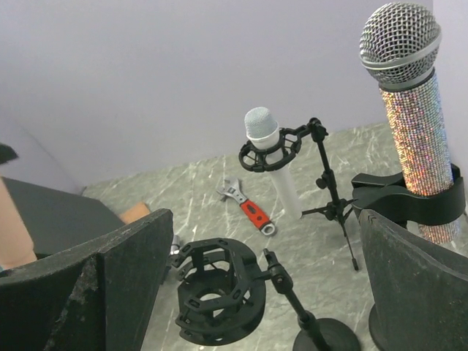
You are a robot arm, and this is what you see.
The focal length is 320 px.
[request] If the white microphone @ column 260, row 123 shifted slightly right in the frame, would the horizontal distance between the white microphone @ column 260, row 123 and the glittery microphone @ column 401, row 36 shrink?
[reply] yes
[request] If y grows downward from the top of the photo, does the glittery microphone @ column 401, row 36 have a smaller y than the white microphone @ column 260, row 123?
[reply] yes
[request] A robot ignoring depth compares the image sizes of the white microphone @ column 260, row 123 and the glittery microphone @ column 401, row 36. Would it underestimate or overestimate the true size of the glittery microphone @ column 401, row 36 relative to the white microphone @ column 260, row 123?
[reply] overestimate
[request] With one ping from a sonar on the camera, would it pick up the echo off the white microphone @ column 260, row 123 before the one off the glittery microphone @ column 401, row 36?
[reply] no
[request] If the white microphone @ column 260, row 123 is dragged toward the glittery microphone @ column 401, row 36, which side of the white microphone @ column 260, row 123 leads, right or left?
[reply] right
